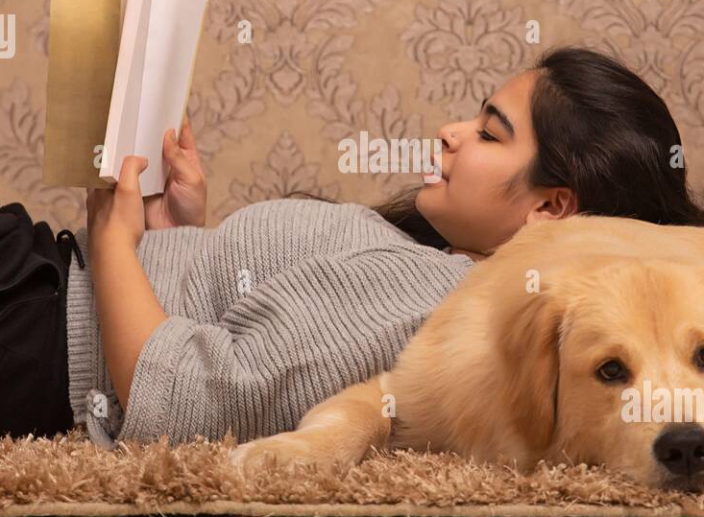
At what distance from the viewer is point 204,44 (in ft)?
9.55

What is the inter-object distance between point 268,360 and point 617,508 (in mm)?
443

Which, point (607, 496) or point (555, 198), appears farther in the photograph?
point (555, 198)

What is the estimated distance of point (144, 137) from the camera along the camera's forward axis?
1586mm

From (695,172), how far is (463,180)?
1415mm

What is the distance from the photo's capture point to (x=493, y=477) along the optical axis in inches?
44.8

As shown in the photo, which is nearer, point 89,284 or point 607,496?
point 607,496

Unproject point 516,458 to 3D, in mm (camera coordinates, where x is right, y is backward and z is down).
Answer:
(171, -1206, 209)

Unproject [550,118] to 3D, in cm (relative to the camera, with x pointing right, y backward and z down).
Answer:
(29, -166, -20)

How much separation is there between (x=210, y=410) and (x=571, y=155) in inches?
25.4

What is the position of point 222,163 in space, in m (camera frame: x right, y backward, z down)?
(-0.33, -2.94, -0.24)

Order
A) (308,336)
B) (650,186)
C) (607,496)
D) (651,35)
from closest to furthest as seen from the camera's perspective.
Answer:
(607,496) → (308,336) → (650,186) → (651,35)

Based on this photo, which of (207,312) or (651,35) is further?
(651,35)

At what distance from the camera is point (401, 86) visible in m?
2.91

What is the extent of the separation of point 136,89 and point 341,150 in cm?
145

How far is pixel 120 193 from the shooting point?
1504 mm

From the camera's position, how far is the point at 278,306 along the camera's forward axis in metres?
1.38

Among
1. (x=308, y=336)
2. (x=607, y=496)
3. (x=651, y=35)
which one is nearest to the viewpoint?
(x=607, y=496)

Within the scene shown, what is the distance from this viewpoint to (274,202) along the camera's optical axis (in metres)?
1.63

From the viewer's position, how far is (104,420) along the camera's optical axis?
139 centimetres

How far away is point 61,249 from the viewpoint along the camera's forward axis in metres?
1.59

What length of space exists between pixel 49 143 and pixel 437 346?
0.58 metres

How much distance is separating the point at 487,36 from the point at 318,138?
50cm
